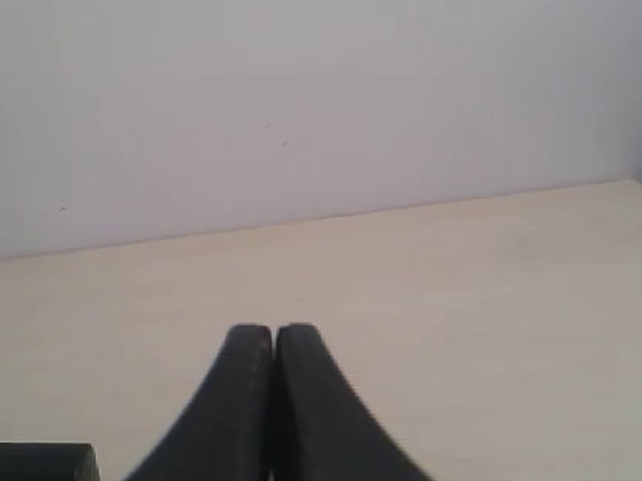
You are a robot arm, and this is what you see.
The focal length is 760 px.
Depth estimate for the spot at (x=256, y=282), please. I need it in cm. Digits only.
60.6
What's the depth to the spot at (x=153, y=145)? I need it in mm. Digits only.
640
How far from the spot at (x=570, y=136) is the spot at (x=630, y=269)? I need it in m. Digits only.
0.164
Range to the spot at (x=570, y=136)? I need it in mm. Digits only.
717
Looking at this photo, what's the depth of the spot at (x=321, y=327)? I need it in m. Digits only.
0.546
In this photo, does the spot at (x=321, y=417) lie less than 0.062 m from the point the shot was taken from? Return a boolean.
false
